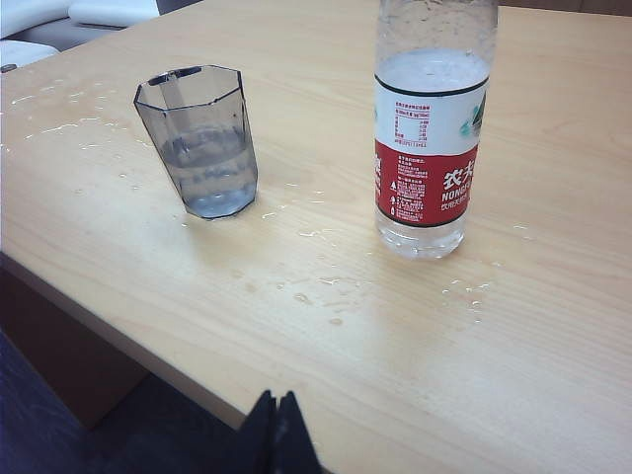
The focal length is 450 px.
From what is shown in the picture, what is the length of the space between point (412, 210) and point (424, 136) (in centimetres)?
5.5

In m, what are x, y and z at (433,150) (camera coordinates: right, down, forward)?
(0.062, -0.047, 0.250)

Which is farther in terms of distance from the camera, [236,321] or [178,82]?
[178,82]

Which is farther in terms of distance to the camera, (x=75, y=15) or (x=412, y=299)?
(x=75, y=15)

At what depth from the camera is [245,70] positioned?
2.083 feet

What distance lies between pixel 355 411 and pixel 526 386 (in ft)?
0.30

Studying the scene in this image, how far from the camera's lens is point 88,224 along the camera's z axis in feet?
1.26

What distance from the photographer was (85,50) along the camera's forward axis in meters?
0.76

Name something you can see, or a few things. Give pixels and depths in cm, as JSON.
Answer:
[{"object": "bottle", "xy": [430, 138], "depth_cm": 24.5}, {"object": "mug", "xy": [202, 148], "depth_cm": 33.2}]

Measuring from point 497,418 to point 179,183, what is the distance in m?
0.27

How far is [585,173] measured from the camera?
38.6cm

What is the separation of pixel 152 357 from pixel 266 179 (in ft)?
0.64

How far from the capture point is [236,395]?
250mm

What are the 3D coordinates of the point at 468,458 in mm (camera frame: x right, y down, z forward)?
(70, 107, 216)

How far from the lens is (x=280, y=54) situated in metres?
0.67

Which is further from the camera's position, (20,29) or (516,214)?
(20,29)

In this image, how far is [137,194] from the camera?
41.6cm

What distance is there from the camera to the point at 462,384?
245 millimetres
